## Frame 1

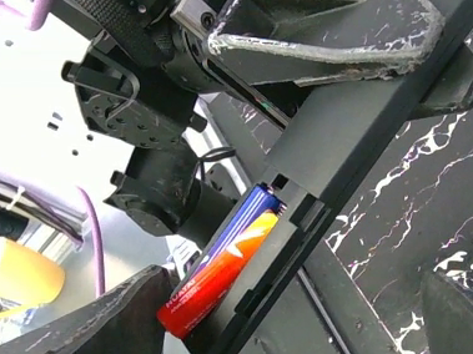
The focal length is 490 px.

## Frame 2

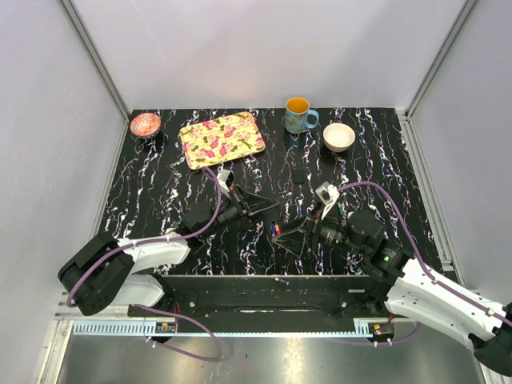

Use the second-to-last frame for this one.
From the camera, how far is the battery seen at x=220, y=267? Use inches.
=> Approx. 5 in
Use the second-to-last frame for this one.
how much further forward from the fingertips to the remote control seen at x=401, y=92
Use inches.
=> Approx. 1 in
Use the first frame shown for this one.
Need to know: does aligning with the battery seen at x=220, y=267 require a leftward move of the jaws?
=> Yes
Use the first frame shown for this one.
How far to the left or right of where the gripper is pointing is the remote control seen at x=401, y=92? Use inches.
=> Right: 1 in
